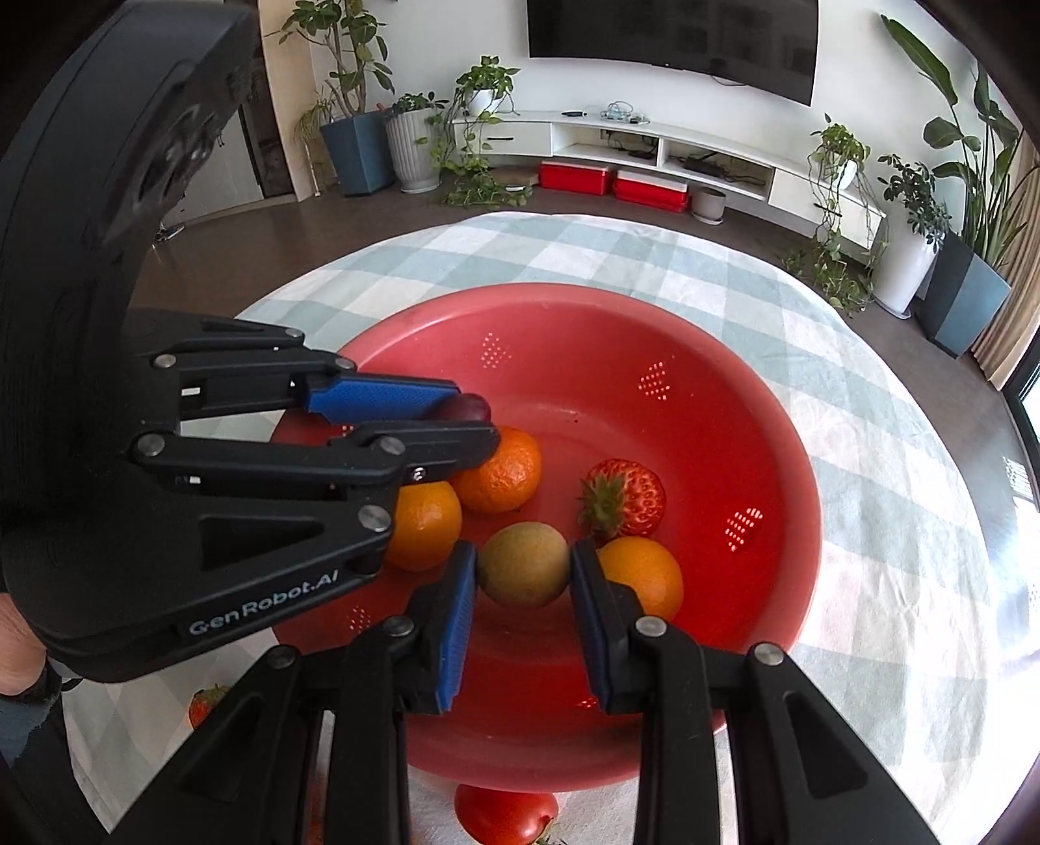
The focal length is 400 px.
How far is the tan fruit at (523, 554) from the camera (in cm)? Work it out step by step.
True size ≈ 2.3 cm
Edge pixels: (523, 522), (523, 606)
Apparent size = 606 − 522 = 84 px
Distance from the camera = focal length × true size ÷ apparent size = 400 × 2.3 ÷ 84 = 11.0 cm
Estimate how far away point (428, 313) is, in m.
0.17
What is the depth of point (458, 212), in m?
1.58
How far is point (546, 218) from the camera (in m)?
0.39
